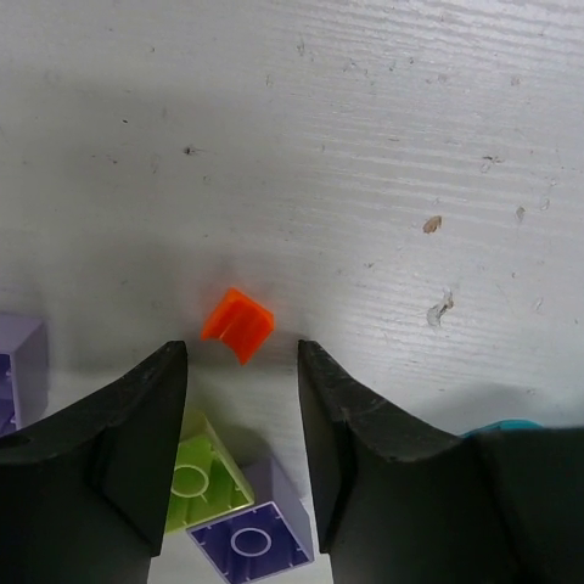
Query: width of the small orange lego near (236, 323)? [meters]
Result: 0.018 m
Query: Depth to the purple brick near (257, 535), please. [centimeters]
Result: 15.7 cm
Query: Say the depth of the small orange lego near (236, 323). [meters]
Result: 0.139 m
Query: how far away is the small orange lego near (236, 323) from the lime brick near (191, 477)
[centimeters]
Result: 5.0 cm
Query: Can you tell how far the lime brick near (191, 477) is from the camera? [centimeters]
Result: 14.6 cm
